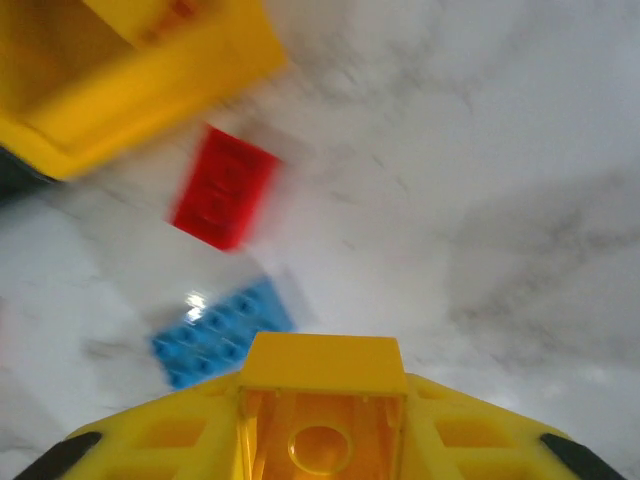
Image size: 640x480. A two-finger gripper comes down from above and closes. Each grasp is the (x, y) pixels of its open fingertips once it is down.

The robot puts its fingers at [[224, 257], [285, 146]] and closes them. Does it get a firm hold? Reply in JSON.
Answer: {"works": true}

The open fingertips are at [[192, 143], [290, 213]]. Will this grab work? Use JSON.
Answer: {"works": false, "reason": "blocked"}

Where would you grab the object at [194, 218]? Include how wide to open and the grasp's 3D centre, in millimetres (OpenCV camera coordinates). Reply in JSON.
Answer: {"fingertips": [[186, 167], [284, 217]], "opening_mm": 56, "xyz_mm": [-41, -25, 189]}

